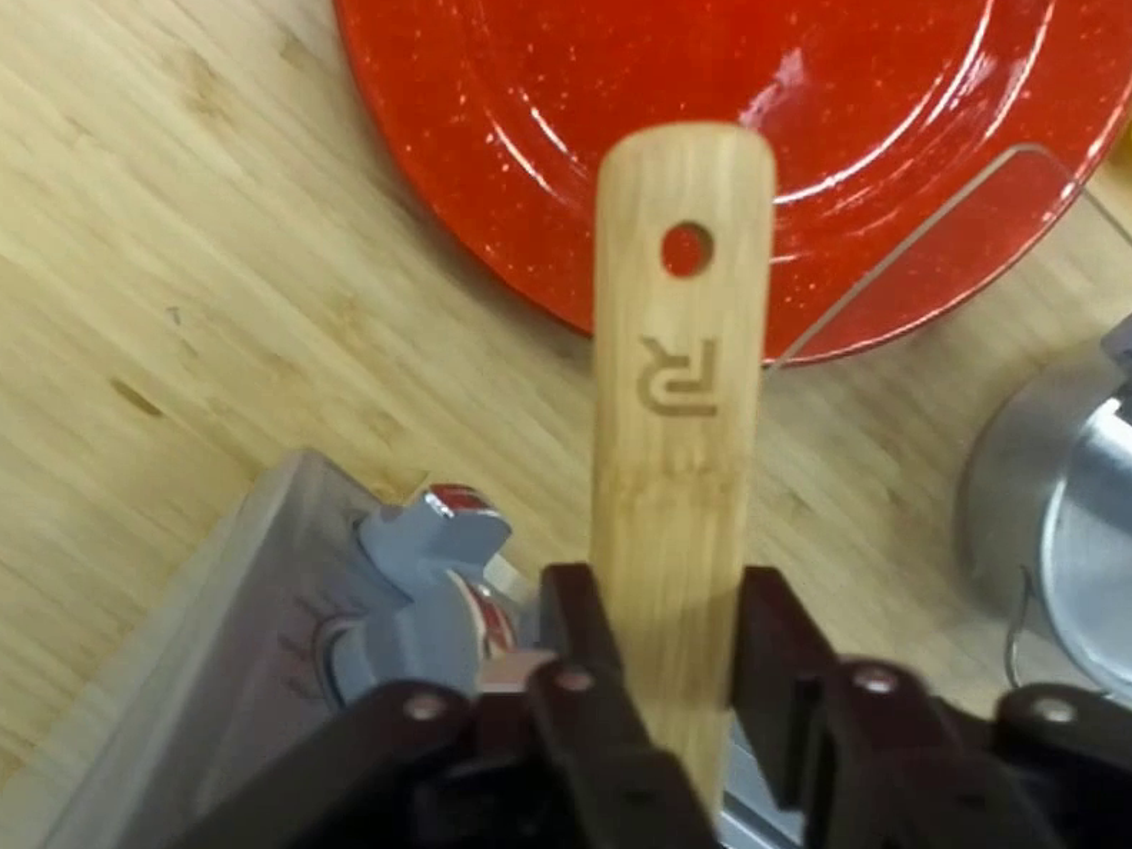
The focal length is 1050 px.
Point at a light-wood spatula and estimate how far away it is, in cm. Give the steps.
Position in the image: (683, 376)
Edges: (591, 466), (750, 476)
Size in the image = √((750 − 591)² + (476 − 466)²) = 159 px
Real size ≈ 2.3 cm
Distance = focal length × real size / size in the image = 1050 × 2.3 / 159 = 15.2 cm
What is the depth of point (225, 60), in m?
0.321
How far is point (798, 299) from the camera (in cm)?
33.8
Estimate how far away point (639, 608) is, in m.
0.160
